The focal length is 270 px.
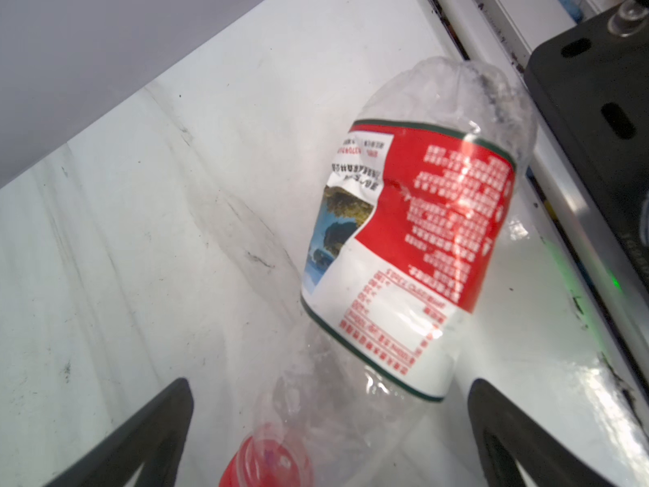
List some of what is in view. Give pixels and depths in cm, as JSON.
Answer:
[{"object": "red bottle", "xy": [409, 253], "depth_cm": 7.6}]

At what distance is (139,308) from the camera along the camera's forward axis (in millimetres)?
188

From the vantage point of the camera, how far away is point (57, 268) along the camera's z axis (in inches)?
9.07

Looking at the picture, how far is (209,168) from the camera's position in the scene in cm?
18.8

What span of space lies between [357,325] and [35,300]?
292mm

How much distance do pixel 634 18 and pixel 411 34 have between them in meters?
0.091

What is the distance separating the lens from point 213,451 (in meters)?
0.149

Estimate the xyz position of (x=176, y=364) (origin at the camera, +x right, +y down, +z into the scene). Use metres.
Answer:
(-0.088, 0.068, 0.168)

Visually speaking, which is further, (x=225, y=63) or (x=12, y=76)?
(x=12, y=76)

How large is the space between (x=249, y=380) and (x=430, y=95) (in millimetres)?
148

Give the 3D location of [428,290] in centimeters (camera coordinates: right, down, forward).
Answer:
(2.8, 1.2, 7.4)

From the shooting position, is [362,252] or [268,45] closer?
[362,252]

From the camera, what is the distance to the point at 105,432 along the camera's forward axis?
0.587 ft

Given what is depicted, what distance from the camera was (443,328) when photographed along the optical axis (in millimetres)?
74

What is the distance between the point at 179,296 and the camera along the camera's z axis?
0.177m

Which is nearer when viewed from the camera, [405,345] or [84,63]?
[405,345]

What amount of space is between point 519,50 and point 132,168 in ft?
0.862

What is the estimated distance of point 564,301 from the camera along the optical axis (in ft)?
0.343
